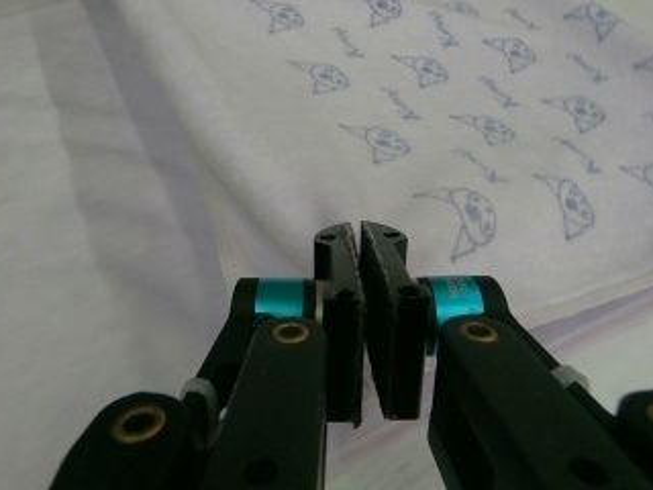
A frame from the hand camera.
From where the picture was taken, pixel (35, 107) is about 0.252 meters away.
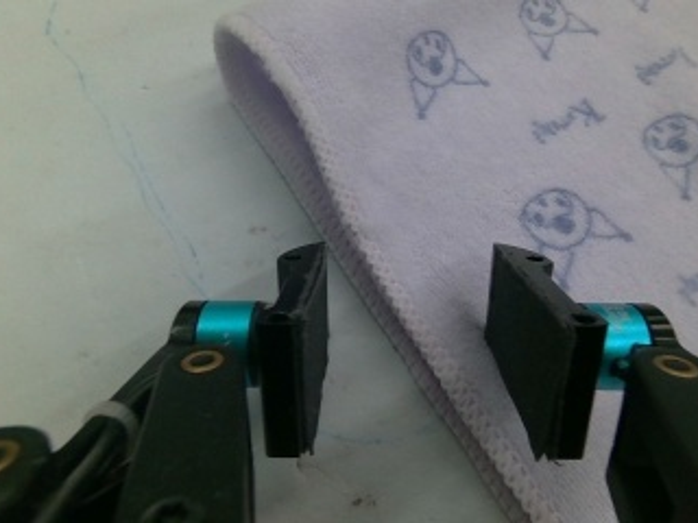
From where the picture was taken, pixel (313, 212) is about 0.108 meters away.
